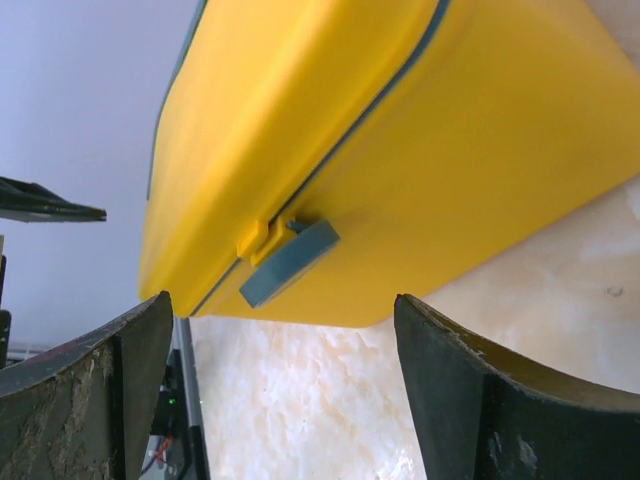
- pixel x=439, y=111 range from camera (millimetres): 127
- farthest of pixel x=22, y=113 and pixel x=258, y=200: pixel x=22, y=113
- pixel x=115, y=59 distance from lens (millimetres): 604
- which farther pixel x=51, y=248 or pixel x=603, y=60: pixel x=51, y=248
